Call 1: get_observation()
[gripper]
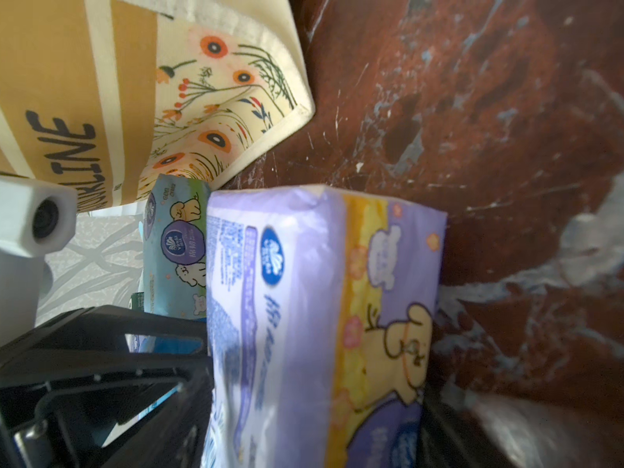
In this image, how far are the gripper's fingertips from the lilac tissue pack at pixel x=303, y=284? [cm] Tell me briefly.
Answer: 5.1 centimetres, roughly.
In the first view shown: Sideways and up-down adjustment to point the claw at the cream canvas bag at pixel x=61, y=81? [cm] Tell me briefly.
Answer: Move 12.4 centimetres to the left and 9.4 centimetres up.
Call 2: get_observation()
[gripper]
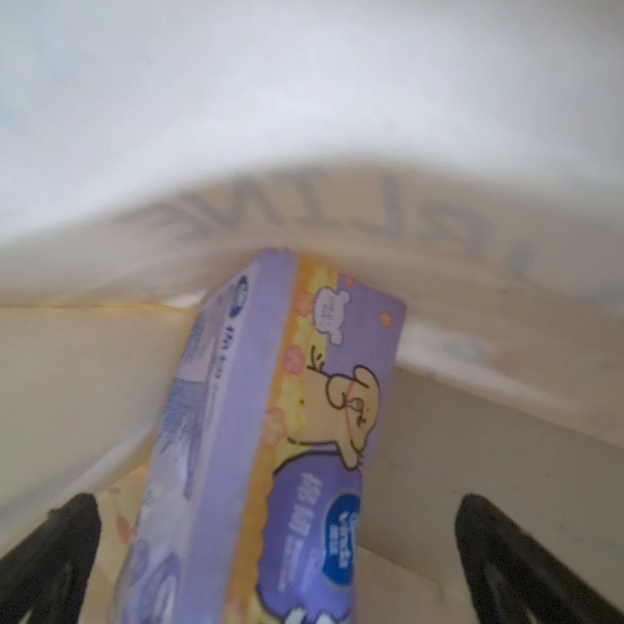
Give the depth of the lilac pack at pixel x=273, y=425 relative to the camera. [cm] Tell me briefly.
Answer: 9.8 centimetres, roughly.
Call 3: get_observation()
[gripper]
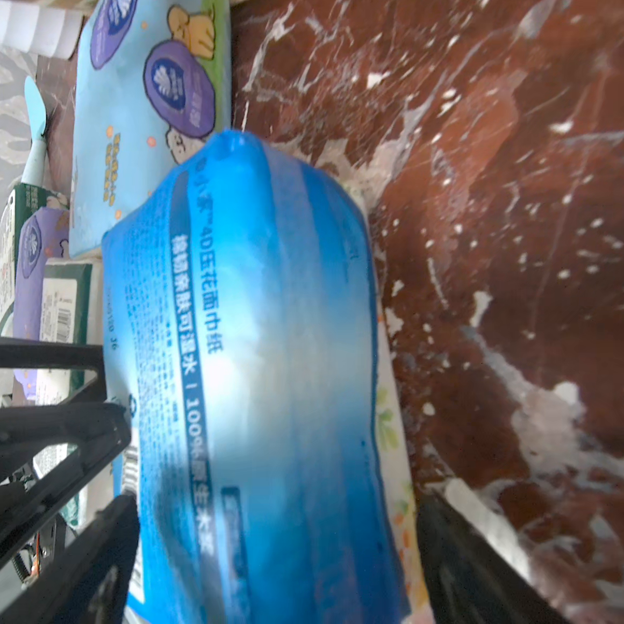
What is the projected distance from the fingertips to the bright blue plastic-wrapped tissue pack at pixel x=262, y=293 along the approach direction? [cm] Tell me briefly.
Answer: I'd say 1.7 centimetres.
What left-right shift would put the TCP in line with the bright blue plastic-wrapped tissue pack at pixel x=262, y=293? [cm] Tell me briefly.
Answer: Maybe 0.4 centimetres to the left.
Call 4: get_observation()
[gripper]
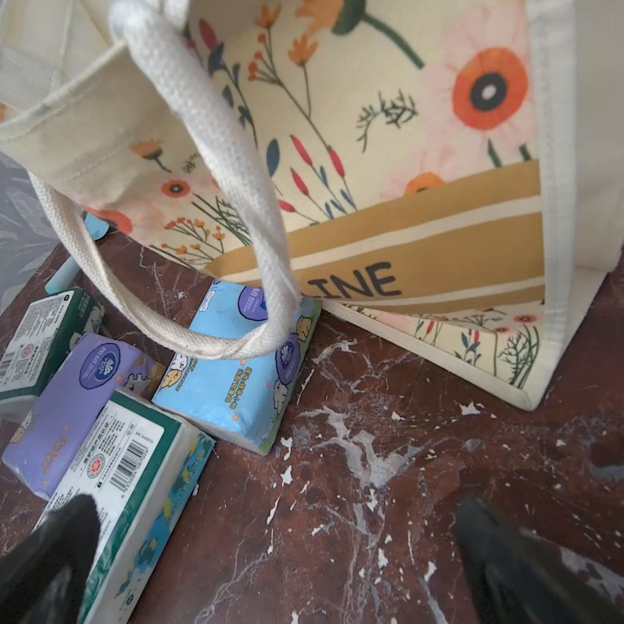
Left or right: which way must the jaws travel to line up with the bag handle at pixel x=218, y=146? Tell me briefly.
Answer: For the bag handle at pixel x=218, y=146, it's left.
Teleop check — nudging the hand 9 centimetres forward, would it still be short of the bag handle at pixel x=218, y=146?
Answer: No
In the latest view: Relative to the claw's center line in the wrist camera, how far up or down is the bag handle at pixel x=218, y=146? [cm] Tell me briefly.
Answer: 7.9 centimetres up in the tool frame.
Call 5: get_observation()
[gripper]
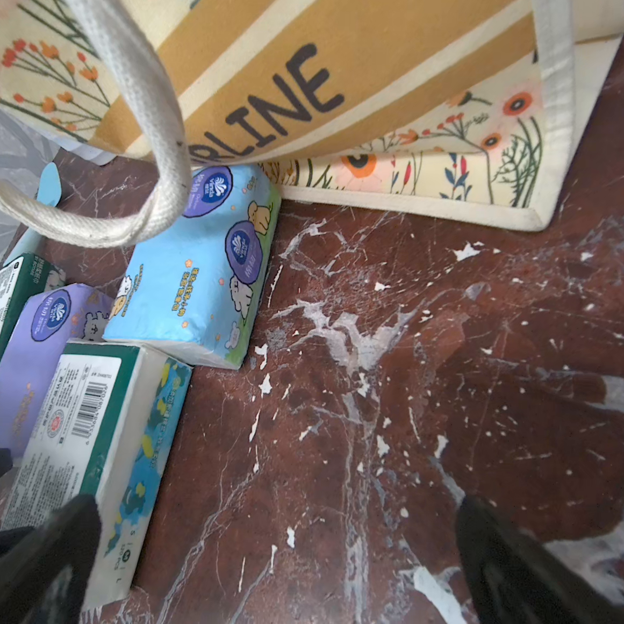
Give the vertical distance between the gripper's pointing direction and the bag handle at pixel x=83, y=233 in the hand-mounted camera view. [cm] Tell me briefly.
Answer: The bag handle at pixel x=83, y=233 is 3.7 centimetres up.
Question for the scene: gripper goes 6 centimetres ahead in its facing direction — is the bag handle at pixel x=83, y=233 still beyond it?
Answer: Yes
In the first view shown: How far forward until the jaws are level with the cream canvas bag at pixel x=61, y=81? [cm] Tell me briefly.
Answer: 8.7 centimetres in the pointing direction.
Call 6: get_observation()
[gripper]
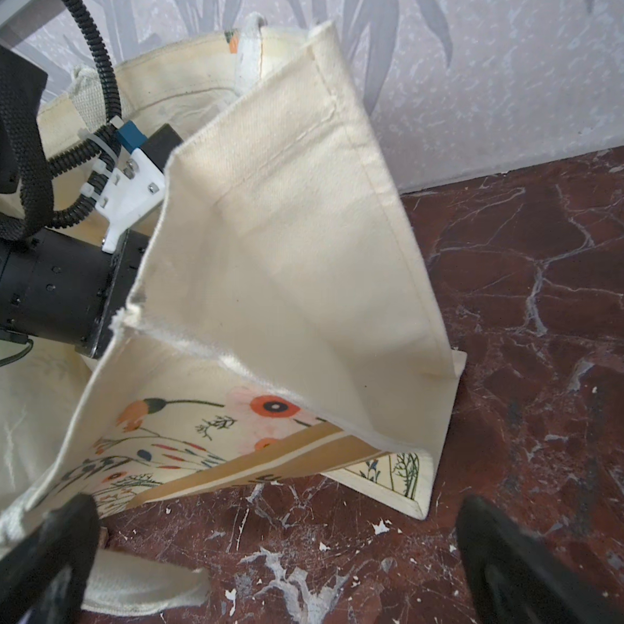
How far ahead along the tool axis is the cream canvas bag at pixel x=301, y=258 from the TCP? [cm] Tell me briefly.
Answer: Something like 11.2 centimetres.
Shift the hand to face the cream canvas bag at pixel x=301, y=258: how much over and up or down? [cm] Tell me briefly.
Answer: Translate 1.3 centimetres to the right and 2.5 centimetres up.
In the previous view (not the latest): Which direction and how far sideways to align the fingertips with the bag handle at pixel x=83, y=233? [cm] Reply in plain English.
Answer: 9.6 centimetres to the left to line up with the bag handle at pixel x=83, y=233.
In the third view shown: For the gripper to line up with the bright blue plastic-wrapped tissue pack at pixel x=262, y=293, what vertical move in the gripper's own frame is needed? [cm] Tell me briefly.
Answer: Just 5.1 centimetres up.
